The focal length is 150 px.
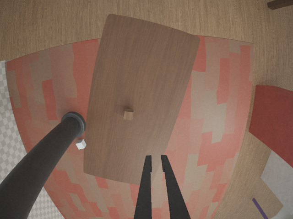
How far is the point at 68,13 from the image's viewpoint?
3.618 ft

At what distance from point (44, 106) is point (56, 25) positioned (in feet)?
3.958

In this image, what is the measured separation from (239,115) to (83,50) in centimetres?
57.9

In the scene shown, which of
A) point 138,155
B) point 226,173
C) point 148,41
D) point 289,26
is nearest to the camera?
point 148,41

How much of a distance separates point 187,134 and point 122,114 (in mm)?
228

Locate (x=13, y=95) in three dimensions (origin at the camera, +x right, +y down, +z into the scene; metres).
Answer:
(-0.527, -0.057, 0.422)

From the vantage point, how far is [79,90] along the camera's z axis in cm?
43.2

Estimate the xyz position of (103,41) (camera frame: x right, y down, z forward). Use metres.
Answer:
(-0.126, -0.198, 0.390)

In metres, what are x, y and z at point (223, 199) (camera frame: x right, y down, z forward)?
(1.330, 1.559, 1.987)

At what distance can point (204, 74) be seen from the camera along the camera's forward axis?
42.9 centimetres

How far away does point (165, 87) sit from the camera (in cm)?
43.9

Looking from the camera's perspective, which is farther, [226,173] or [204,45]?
[226,173]

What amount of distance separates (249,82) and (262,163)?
2.259 metres

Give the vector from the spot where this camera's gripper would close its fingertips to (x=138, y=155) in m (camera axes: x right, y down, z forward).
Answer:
(-0.041, 0.115, 0.356)

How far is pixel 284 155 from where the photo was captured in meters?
0.922

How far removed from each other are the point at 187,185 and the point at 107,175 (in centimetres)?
34.2

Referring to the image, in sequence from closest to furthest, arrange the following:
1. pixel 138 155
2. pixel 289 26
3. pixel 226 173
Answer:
1. pixel 138 155
2. pixel 226 173
3. pixel 289 26

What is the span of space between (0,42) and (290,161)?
3477mm

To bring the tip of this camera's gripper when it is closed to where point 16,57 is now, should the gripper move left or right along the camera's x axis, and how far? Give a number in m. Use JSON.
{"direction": "left", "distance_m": 1.535}

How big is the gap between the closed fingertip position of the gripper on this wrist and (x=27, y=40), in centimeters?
184.5

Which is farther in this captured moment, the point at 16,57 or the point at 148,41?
the point at 16,57

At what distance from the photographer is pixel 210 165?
54.4cm

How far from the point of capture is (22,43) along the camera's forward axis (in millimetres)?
1144

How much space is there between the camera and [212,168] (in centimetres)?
54.9

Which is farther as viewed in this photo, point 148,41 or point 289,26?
point 289,26

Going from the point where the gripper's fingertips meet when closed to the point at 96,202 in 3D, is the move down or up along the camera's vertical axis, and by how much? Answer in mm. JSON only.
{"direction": "down", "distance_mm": 404}

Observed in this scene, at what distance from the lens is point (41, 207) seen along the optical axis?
1.674 feet
